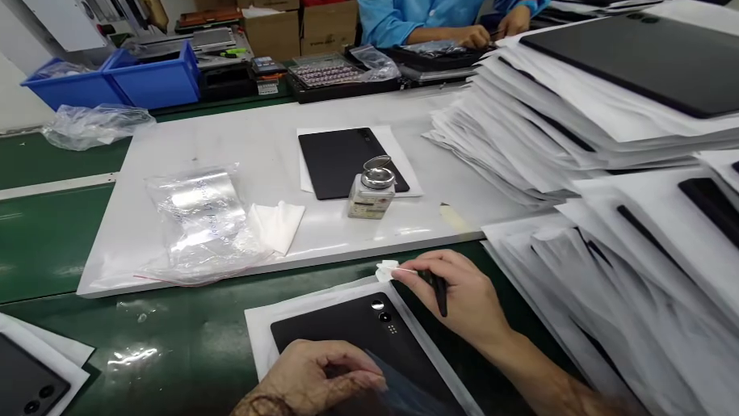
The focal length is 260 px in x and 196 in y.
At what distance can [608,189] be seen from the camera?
0.306 meters

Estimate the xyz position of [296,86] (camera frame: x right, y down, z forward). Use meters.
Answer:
(-0.190, -0.430, 0.665)

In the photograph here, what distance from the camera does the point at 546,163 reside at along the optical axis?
0.419 meters

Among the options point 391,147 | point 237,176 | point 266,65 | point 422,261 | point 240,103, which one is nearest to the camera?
point 422,261

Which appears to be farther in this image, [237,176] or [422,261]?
[237,176]

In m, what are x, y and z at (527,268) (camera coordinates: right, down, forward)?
(0.179, 0.099, 0.395)

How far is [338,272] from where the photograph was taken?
1.217 ft

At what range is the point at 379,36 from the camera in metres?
0.995

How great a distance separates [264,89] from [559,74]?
2.180 ft

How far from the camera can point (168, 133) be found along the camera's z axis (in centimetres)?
50.1

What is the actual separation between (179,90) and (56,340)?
0.765 metres

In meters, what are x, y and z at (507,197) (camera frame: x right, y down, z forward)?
(0.201, -0.021, 0.502)

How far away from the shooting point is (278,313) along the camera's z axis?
11.82 inches

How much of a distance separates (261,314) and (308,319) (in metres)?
0.060

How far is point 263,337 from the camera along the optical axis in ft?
0.923

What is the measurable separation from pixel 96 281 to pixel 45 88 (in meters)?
0.691

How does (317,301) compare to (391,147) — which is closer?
(317,301)

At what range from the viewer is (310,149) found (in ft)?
1.687

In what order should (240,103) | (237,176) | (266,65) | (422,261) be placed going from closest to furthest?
1. (422,261)
2. (237,176)
3. (240,103)
4. (266,65)

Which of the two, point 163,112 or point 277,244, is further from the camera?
point 163,112

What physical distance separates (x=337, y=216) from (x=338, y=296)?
15.3cm

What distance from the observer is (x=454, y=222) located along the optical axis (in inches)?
17.50

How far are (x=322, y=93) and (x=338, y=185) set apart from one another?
394 millimetres
